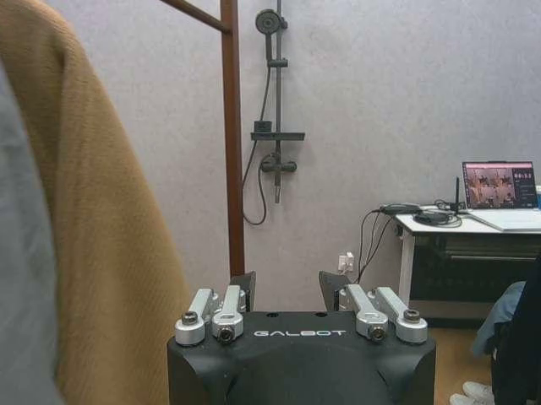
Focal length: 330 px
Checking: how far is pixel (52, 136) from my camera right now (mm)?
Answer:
about 276 millimetres
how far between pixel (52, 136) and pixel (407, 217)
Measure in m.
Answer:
about 1.512 metres
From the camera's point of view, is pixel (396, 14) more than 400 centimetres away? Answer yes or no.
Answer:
no
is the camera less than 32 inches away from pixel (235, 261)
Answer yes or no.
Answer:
no
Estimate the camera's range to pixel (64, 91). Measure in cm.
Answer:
about 27.1 centimetres
